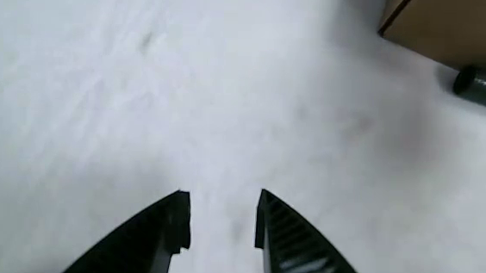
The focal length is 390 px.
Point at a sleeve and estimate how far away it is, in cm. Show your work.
Position in the image: (470, 83)
Opposite edges: (469, 65), (469, 100)
Size in pixels = 100 - 65 = 35 px
Actual size ≈ 2.1 cm
Depth = focal length · actual size / size in pixels = 390 · 2.1 / 35 = 23.4 cm
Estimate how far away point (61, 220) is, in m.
0.160
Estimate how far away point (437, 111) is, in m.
0.220
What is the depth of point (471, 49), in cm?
22.4
